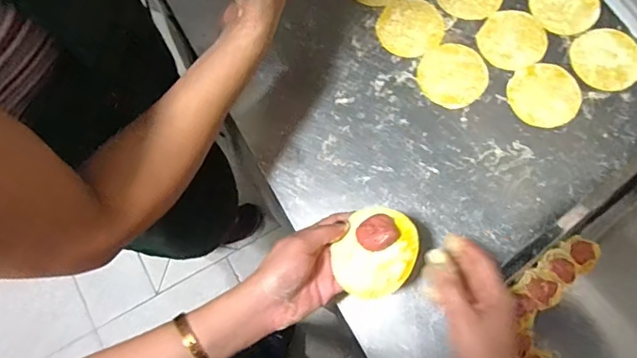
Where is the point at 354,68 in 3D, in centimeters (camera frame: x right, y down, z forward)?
(4.4, -13.7, 59.3)

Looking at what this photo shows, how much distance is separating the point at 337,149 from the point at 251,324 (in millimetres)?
241

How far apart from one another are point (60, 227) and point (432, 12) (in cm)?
49.4

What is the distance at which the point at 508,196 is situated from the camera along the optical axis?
542 millimetres

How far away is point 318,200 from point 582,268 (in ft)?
0.923

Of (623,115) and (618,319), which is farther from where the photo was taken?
(618,319)

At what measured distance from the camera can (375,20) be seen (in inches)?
23.90

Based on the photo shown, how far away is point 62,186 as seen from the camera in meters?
0.315

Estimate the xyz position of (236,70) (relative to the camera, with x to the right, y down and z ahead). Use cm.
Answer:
(-7.1, -9.4, 41.6)

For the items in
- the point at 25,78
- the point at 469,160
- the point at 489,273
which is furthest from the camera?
the point at 469,160

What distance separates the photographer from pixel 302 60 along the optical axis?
59.5 centimetres

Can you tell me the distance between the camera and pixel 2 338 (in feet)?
4.647

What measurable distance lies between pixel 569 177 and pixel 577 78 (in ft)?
0.418

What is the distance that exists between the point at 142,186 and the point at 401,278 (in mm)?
239

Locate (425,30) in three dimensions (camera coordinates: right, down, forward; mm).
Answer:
(134, -187, 603)

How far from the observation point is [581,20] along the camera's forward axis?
598 mm

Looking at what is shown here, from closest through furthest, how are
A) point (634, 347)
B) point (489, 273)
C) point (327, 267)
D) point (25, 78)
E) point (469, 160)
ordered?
point (25, 78) < point (489, 273) < point (327, 267) < point (469, 160) < point (634, 347)

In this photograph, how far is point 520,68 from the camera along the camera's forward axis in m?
0.586

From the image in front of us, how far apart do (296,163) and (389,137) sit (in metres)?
0.114

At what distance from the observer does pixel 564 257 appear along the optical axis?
49.6 cm

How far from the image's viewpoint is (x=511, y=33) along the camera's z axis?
60.0cm

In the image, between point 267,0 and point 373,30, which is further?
point 373,30

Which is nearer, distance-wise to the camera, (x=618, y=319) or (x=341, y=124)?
(x=341, y=124)
